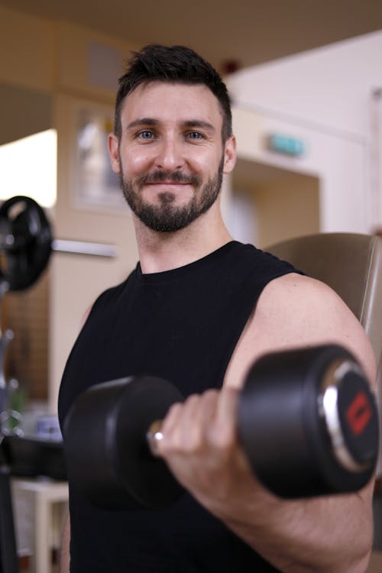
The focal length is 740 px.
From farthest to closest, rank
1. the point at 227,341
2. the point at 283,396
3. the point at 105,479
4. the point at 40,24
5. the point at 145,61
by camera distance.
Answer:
the point at 40,24 > the point at 145,61 > the point at 227,341 > the point at 105,479 > the point at 283,396

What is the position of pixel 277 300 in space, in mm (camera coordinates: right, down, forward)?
(119, 19, 1012)

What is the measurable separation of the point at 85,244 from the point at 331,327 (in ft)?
6.41

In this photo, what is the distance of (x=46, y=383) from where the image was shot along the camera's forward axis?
343 cm

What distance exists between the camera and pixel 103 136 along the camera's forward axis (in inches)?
145

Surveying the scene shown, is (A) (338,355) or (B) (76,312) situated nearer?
(A) (338,355)

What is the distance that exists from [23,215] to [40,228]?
3.8 inches

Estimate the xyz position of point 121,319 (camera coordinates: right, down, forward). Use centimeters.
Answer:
(-12, 6, 124)

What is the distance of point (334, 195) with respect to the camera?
5.32 metres

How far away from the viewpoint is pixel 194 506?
1008 millimetres

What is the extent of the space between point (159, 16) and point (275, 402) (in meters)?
3.15

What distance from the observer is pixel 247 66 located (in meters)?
4.01

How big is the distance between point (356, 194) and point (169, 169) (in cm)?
450

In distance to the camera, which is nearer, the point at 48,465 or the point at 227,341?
the point at 227,341

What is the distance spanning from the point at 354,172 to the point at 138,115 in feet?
14.8

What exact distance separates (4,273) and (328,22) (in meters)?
1.94

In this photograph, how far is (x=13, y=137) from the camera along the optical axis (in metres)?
3.36

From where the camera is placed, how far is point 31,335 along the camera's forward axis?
338cm

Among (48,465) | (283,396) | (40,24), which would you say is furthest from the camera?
(40,24)

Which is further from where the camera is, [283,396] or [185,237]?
[185,237]

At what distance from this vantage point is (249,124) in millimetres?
4668

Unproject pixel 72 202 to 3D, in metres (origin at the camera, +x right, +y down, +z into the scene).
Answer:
(-0.57, -0.41, 3.56)

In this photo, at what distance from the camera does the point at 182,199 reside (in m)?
1.22
